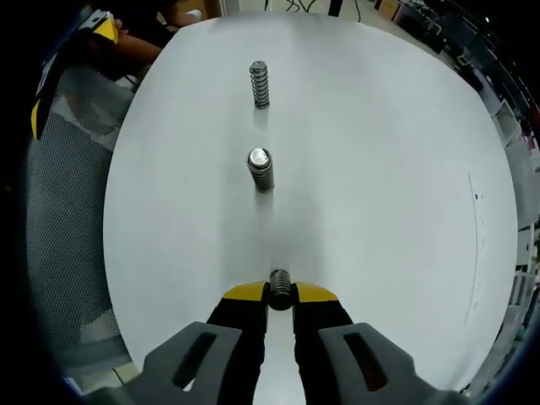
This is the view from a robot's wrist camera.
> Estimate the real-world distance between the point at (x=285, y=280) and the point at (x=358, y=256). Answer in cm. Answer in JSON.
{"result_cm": 7.3}
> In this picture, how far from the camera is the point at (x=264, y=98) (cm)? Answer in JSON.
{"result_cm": 15.7}
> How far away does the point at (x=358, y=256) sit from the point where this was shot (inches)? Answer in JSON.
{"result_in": 5.9}
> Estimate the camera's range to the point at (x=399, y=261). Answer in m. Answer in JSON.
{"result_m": 0.148}
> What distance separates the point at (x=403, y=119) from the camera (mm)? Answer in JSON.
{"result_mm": 178}
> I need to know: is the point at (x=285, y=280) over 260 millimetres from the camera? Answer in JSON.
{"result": false}
